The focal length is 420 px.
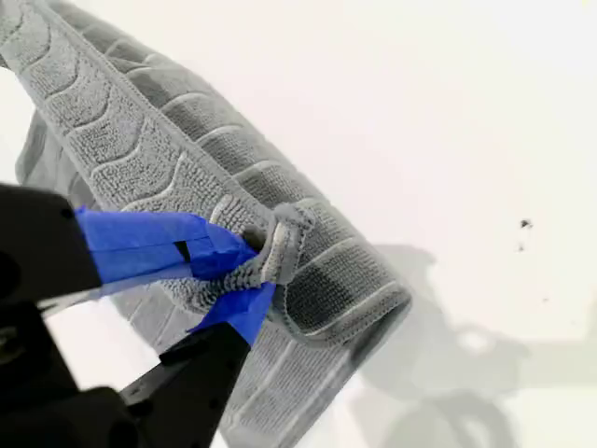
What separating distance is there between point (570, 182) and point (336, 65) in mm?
106

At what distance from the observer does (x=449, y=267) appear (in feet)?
0.570

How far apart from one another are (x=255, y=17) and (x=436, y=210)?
0.132 metres

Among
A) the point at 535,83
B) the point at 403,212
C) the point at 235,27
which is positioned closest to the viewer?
the point at 535,83

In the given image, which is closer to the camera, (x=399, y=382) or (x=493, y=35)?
(x=493, y=35)

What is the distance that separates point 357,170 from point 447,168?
40 mm

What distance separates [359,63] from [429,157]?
0.052 metres

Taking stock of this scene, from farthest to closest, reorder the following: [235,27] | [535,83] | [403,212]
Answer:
[235,27]
[403,212]
[535,83]

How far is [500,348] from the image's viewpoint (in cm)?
16.7

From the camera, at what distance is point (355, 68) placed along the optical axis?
0.609ft

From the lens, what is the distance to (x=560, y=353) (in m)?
0.155

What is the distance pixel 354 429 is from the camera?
0.688 ft

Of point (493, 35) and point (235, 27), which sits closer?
point (493, 35)

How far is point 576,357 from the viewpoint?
153 mm

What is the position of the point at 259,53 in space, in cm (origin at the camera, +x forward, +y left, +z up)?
(21.4, 2.1, 8.6)

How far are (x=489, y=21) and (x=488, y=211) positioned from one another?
0.070 meters

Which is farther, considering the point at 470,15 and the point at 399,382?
the point at 399,382

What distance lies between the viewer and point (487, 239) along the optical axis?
16.4 cm

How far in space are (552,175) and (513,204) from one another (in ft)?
0.053

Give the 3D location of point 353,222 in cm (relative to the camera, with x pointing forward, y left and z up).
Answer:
(19.5, -2.4, 0.0)

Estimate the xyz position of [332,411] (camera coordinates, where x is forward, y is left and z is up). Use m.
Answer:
(0.216, -0.016, -0.095)

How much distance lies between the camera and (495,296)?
0.165m

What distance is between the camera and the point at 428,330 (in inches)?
7.17
